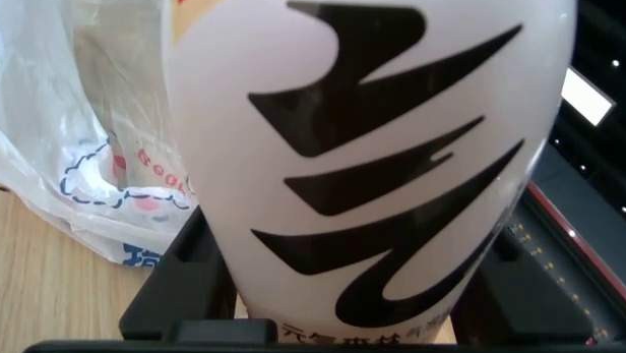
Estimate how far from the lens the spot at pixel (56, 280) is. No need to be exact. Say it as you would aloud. Eighteen centimetres.
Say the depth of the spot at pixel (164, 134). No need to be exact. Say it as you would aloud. Thirty-five centimetres.
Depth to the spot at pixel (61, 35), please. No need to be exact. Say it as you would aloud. Twenty-one centimetres.
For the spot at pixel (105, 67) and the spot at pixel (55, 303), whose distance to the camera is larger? The spot at pixel (105, 67).
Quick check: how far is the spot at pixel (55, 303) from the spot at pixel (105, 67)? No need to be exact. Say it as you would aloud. Twenty-four centimetres.
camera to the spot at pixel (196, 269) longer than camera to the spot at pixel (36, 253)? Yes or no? No.
